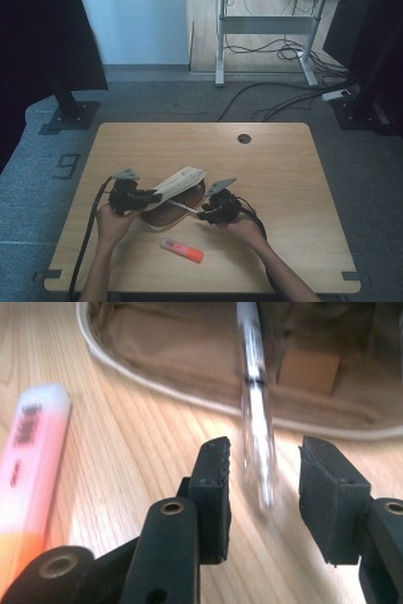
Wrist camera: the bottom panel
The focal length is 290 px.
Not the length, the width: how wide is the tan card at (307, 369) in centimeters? 2.6
